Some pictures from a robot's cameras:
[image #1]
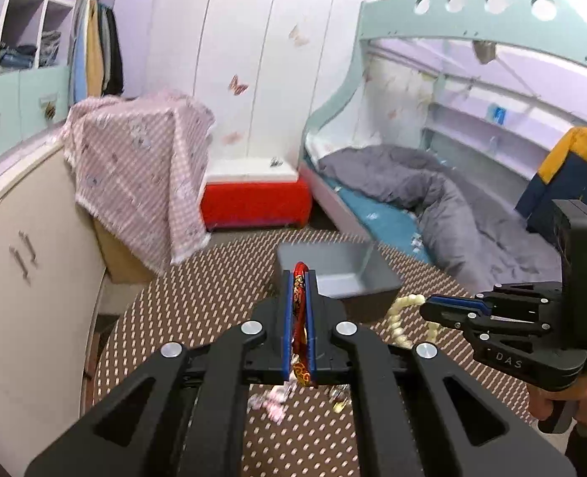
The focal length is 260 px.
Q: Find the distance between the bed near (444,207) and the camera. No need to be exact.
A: 3 ft.
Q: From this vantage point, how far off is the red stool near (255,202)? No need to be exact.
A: 5 ft.
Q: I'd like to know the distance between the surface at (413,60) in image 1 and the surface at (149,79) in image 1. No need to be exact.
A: 6 ft.
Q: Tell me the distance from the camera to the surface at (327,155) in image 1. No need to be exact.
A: 5 ft.
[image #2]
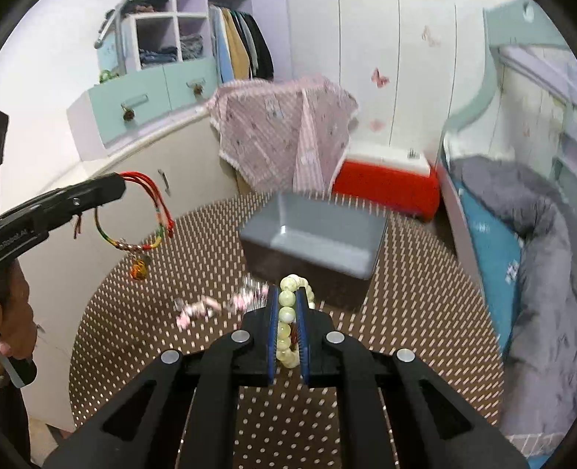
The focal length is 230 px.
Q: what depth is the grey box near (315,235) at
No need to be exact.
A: 1 ft.
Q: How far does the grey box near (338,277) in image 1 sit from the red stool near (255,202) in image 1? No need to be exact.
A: 4 ft.
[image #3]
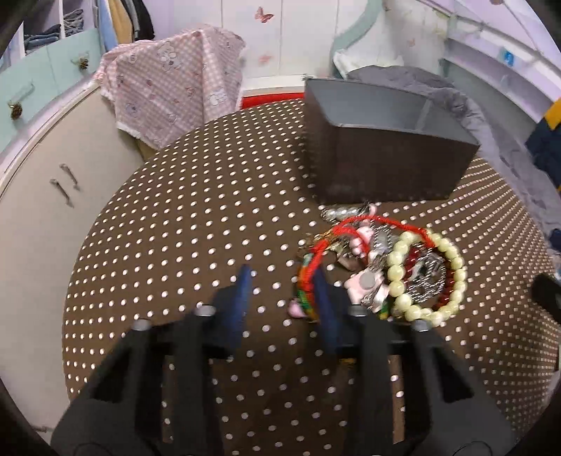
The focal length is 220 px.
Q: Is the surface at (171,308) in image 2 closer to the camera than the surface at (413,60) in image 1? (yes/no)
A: Yes.
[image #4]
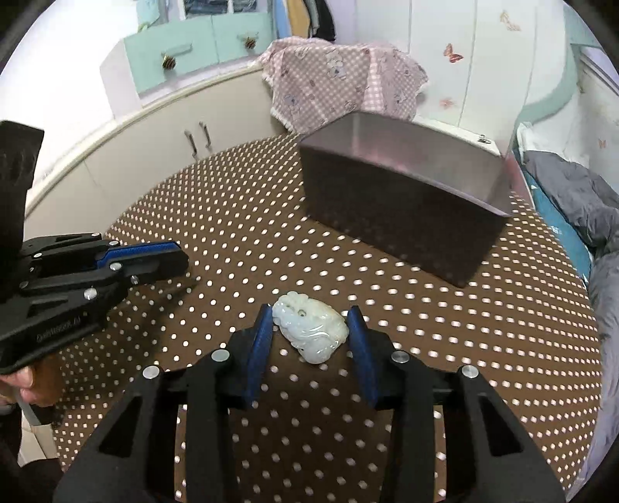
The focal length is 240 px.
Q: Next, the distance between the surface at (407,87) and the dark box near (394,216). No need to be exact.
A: 4 ft.
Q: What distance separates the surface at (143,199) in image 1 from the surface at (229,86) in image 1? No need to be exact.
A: 3 ft.
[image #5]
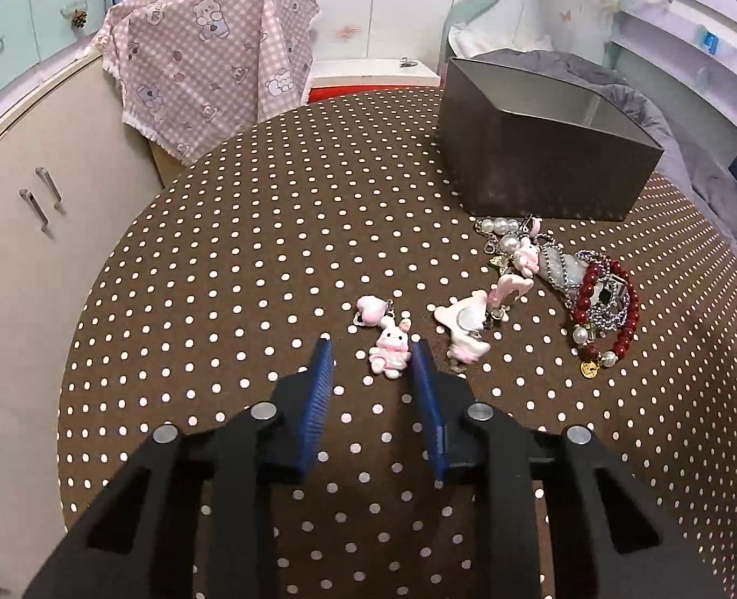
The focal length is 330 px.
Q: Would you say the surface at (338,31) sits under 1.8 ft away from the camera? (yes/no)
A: No.
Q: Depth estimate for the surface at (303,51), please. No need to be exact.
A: 3 ft.
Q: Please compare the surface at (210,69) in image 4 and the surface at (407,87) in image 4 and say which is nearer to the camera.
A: The surface at (210,69) in image 4.
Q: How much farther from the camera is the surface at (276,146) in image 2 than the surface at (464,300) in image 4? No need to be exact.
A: 3 ft.
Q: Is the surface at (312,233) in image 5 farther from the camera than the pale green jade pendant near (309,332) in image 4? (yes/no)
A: Yes.
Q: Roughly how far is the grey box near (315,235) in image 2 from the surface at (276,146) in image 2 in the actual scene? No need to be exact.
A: 3 ft.
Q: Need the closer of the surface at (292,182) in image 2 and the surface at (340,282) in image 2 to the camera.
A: The surface at (340,282) in image 2.
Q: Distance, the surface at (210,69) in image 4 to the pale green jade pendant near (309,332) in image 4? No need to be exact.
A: 3 ft.
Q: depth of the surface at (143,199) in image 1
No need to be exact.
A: 3 ft.
